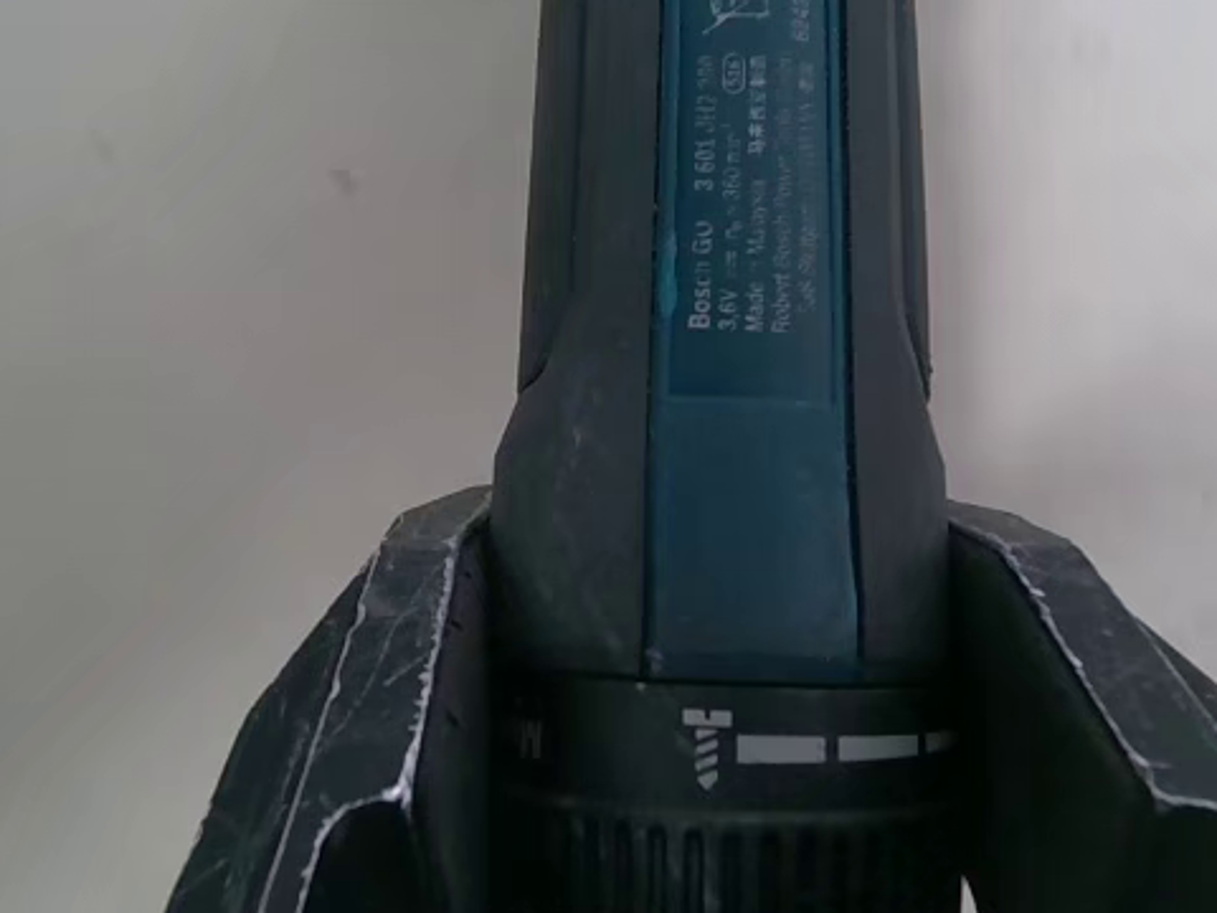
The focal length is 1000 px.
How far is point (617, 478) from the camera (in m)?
0.07
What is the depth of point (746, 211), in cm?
7.6
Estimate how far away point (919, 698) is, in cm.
7.1
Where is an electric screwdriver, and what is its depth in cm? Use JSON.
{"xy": [721, 538], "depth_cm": 7.0}
